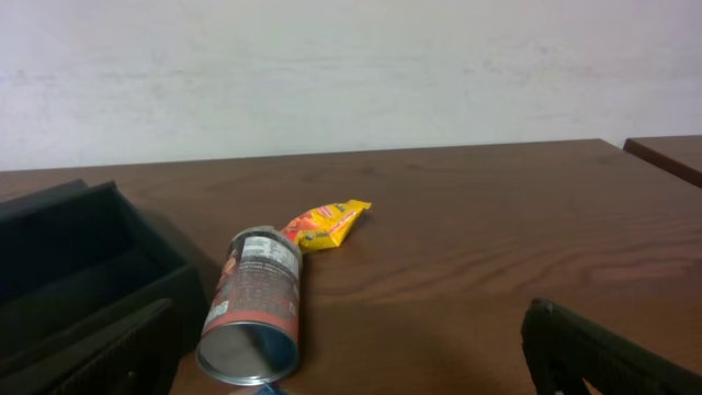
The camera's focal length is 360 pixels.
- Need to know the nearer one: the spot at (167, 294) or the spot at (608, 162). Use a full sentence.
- Measured from the camera, the closer of the spot at (167, 294) and the spot at (608, 162) is the spot at (167, 294).
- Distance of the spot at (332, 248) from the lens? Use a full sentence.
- The spot at (332, 248) has a depth from the camera of 388 mm.
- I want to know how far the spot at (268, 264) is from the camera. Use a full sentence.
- The spot at (268, 264) appears at a camera distance of 269 mm.
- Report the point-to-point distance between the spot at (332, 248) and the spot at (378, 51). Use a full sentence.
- A string stretched from the spot at (332, 248) to the spot at (378, 51) would measure 314 mm.
